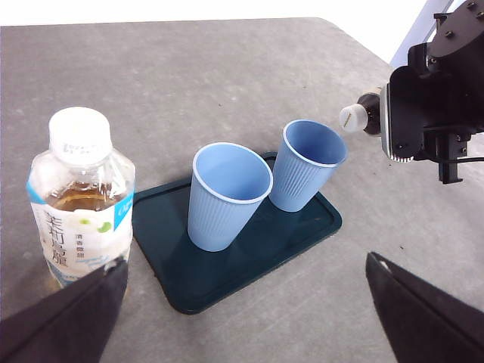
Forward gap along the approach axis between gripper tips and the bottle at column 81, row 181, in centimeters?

Around 8.4 centimeters.

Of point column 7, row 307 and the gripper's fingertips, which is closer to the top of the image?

The gripper's fingertips.

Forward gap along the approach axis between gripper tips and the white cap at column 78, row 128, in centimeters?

Around 7.9 centimeters.

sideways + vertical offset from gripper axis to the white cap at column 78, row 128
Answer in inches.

Left by 3.6 inches, up by 1.3 inches.

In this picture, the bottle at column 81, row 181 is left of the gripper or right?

Left.

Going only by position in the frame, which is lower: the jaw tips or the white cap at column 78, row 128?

The jaw tips.

